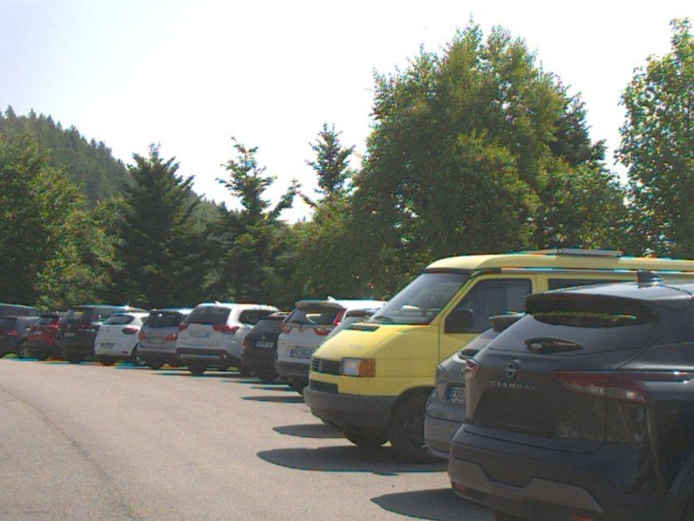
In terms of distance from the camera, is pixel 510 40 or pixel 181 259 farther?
pixel 181 259

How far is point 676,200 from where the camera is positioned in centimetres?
3313

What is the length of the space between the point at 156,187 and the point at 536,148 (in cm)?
2078

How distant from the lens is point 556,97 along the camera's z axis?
3620 centimetres

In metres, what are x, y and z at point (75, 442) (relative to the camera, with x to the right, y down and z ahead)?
(-2.87, 1.83, 14.06)

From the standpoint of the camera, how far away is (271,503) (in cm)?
1002

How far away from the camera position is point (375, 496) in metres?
10.5

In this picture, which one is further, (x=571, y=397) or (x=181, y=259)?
(x=181, y=259)

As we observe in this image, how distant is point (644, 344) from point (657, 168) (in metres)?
27.7

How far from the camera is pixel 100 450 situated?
523 inches

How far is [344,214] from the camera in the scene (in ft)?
134

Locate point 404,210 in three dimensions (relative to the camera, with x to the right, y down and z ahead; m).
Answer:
(1.67, -1.43, 40.57)

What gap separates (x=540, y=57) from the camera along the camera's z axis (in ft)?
119

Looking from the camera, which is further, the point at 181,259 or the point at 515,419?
the point at 181,259

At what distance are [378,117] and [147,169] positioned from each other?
754 inches

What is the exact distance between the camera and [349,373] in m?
13.1

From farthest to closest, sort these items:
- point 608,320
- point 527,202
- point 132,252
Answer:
point 132,252
point 527,202
point 608,320

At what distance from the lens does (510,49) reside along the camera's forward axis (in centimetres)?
3608

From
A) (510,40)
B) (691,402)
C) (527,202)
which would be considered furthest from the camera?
(510,40)

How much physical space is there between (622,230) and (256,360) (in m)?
10.7

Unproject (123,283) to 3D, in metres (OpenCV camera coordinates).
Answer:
(-8.69, 0.84, 52.09)

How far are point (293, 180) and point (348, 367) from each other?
40.2 meters

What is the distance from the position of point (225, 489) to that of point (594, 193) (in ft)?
82.4
